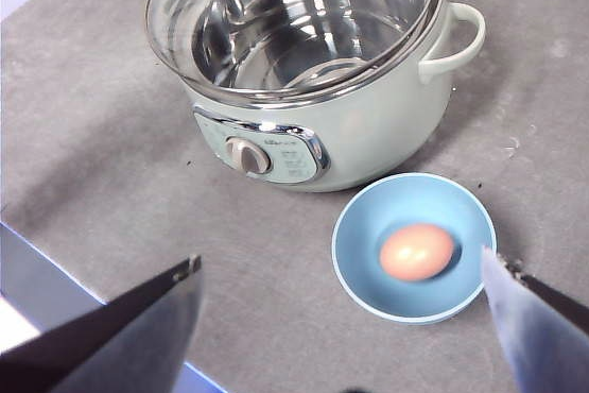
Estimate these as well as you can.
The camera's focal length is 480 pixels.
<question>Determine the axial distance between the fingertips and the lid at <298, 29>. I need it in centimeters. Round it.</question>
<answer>40 centimeters</answer>
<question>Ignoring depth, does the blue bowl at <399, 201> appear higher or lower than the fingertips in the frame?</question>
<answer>higher</answer>
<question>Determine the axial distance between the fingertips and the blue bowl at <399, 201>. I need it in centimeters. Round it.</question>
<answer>25 centimeters</answer>
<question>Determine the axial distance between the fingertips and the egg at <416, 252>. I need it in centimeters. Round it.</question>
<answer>20 centimeters</answer>
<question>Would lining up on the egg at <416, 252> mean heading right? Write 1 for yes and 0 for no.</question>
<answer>1</answer>
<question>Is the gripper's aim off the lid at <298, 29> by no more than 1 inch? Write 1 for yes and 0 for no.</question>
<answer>0</answer>
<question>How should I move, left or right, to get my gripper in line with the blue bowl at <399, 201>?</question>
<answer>right</answer>
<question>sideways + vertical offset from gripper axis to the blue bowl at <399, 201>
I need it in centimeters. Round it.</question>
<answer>right: 4 centimeters, then down: 9 centimeters</answer>
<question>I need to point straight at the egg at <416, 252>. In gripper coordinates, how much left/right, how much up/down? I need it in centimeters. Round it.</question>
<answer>right: 5 centimeters, then down: 11 centimeters</answer>
